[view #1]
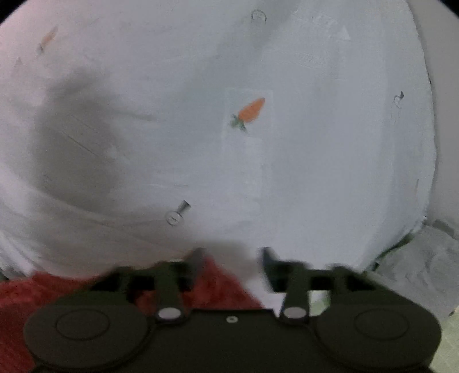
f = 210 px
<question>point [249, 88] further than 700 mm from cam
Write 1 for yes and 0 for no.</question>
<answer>0</answer>
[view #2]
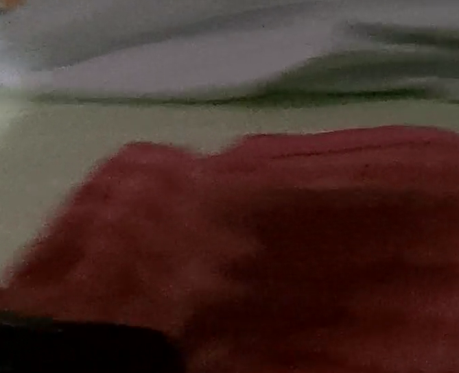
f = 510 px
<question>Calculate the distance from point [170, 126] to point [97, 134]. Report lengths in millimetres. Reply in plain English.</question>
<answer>~67 mm</answer>
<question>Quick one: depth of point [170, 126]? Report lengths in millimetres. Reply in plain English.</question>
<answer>Maybe 333 mm.</answer>
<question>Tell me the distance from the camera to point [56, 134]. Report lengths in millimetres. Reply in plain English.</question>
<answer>Somewhere near 396 mm.</answer>
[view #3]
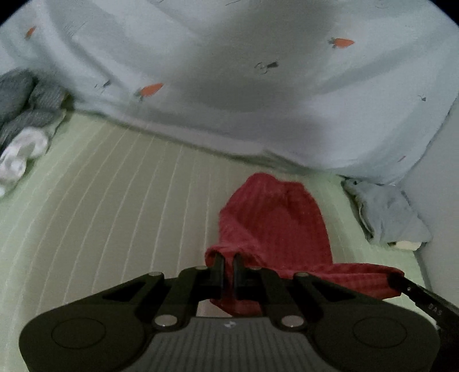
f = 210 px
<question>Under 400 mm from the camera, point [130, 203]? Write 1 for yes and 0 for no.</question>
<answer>1</answer>
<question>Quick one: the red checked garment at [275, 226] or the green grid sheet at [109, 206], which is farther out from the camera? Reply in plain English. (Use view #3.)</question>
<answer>The red checked garment is deeper.</answer>
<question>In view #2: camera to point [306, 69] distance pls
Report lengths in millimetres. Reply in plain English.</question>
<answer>Approximately 282 mm.</answer>
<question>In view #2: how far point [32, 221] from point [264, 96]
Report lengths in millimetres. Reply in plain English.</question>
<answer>approx 166 mm</answer>
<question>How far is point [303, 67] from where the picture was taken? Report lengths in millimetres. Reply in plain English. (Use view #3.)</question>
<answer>Roughly 393 mm.</answer>
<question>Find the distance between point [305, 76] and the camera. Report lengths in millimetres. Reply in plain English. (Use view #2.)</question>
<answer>It's about 285 mm away.</answer>
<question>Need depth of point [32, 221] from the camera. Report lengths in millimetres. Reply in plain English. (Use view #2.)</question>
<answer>Looks like 311 mm.</answer>
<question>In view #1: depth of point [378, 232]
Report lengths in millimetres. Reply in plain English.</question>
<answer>The camera is 383 mm from point [378, 232].</answer>
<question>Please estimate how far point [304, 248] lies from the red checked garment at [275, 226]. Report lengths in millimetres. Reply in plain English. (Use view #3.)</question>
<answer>About 68 mm.</answer>
